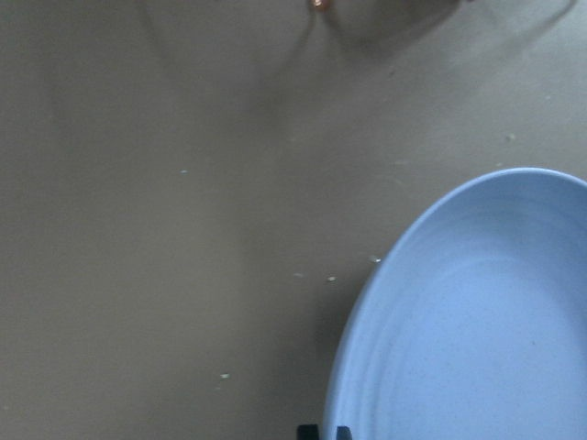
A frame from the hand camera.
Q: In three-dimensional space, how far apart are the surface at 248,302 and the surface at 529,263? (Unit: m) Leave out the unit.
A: 0.145
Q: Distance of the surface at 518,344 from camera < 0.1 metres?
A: no
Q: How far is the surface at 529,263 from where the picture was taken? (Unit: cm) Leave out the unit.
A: 21.8
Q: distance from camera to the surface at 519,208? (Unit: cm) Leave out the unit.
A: 21.1
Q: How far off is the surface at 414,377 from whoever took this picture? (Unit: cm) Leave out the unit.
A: 19.2
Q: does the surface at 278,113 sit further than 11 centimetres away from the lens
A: yes
